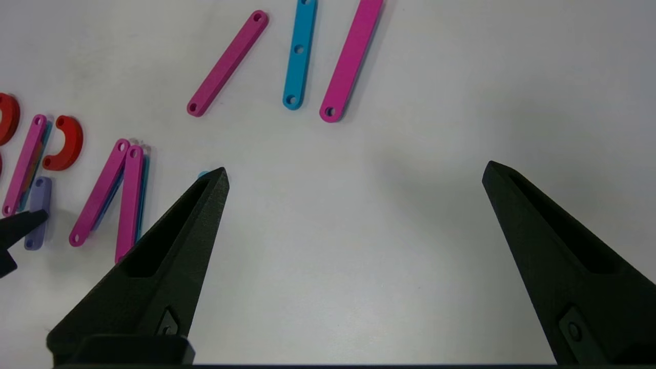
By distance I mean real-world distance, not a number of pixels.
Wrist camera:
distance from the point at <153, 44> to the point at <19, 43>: 23 centimeters
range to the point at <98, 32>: 41 centimeters
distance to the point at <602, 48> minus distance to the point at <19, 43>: -20 centimeters
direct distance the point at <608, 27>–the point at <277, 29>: 28 centimeters
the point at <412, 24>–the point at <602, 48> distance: 15 centimeters
